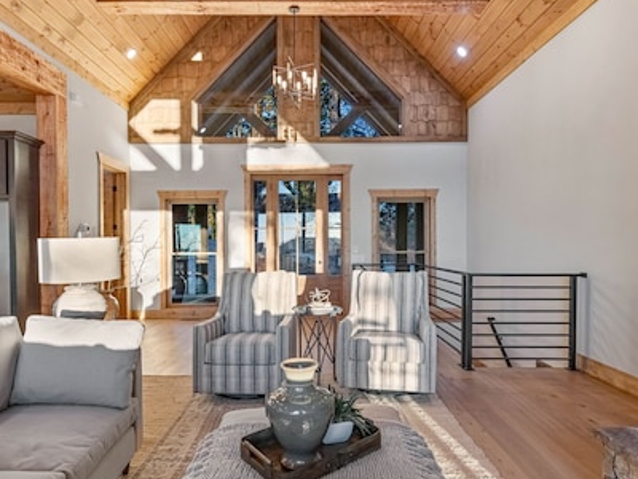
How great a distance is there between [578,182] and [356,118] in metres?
4.15

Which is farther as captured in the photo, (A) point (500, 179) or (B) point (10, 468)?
(A) point (500, 179)

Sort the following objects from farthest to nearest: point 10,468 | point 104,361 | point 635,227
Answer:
point 635,227
point 104,361
point 10,468

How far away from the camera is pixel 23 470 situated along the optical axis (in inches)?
70.9

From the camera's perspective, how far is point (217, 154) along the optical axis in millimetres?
8127

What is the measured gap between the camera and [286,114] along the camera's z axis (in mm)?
8116

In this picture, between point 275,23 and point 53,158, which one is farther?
point 275,23

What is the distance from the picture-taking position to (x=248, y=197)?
8.09 m

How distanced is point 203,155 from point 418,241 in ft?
12.1

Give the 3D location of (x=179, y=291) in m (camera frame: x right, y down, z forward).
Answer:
(-2.24, 0.84, 8.16)

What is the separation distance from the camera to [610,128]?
4216 millimetres

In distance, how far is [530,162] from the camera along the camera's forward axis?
5768 millimetres

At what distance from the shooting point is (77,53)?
228 inches

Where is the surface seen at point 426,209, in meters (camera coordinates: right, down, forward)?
(1.73, -0.46, 8.09)

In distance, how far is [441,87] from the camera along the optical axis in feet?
26.5

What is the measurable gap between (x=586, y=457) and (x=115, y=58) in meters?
6.66

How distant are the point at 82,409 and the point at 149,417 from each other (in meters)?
1.24

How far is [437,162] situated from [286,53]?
291 centimetres

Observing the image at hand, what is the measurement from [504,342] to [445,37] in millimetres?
4103

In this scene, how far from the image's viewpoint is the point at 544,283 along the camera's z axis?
213 inches

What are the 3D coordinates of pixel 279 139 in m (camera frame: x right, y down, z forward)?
(-0.61, -1.56, 8.08)

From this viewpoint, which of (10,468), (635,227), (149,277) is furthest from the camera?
(149,277)

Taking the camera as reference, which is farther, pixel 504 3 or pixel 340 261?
pixel 340 261
